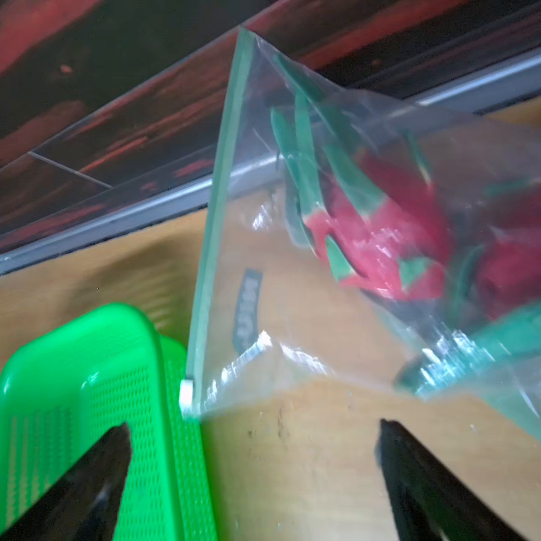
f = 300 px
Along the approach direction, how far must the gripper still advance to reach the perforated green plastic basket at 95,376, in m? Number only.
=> 0.256
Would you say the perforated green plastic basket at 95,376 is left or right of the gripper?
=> left
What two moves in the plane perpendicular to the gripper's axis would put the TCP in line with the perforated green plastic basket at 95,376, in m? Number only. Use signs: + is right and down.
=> -0.218, 0.232
